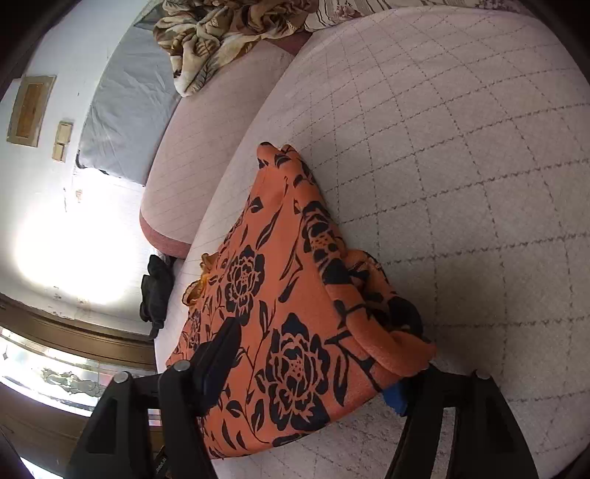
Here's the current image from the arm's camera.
**Question:** So how far away from us is the surface at [488, 215] in this picture?
**Answer:** 80 mm

**Question:** Could you check which is nearer to the camera, the surface at [301, 439] or the surface at [418, 323]?
**Answer:** The surface at [418, 323]

**Question:** So how far away from us is the surface at [176, 218] in this picture?
**Answer:** 610 mm

**Question:** what is distance between the surface at [488, 215] and the surface at [291, 431]
**Answer:** 162 mm

**Question:** Give me the range from the camera to the surface at [177, 81].
**Answer:** 386 mm

**Question:** I need to know which is nearer the camera, the surface at [291, 431] or the surface at [141, 257].
**Answer:** The surface at [291, 431]

**Question:** Find the real distance, not the image one, between the surface at [177, 81] and the surface at [176, 218].
**Answer:** 409 mm

